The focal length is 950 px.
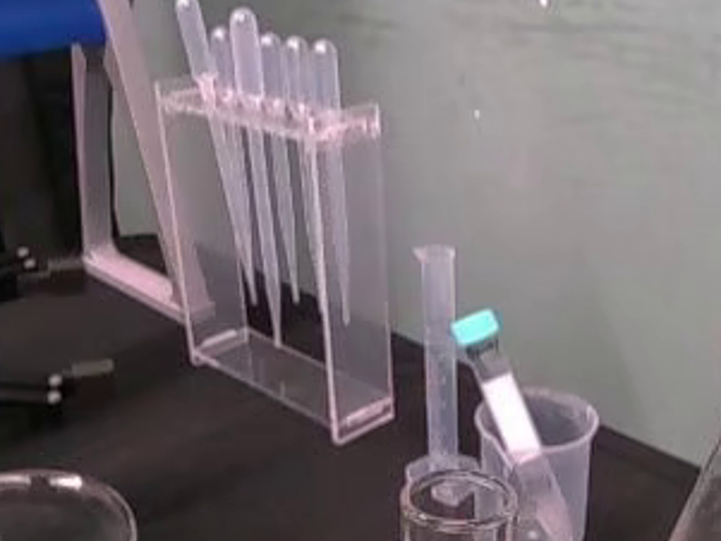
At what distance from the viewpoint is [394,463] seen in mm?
518

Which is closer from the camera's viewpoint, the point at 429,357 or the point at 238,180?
the point at 429,357

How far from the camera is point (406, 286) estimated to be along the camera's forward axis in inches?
42.35

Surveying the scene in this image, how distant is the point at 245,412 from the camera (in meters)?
0.576

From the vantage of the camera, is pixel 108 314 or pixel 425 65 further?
pixel 425 65

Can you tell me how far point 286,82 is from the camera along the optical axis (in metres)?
0.521

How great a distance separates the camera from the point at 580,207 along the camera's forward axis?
850 mm

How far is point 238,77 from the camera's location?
0.547 meters

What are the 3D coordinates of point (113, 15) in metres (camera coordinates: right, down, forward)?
(-0.169, -0.175, 0.662)

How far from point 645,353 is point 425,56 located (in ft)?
1.199

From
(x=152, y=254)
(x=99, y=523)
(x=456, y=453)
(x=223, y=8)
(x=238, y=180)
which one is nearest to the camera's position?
(x=99, y=523)

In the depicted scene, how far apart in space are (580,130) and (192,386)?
42.0 cm

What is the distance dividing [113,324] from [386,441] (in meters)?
0.265

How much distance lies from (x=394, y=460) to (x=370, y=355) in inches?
2.46

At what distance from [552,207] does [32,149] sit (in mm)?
499

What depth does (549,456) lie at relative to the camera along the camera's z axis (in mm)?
415

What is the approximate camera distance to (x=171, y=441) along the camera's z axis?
55.1cm

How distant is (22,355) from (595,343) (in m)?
0.504

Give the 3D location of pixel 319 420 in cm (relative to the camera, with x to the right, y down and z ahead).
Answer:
(-2.4, 9.0, 56.2)

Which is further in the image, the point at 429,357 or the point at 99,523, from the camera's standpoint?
the point at 429,357

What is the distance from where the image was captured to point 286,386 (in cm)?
60.0

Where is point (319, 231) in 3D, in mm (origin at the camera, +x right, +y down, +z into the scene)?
(-21, -20, 496)

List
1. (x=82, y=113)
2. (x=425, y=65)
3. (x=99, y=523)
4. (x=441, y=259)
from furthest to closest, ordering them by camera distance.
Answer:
1. (x=425, y=65)
2. (x=82, y=113)
3. (x=441, y=259)
4. (x=99, y=523)
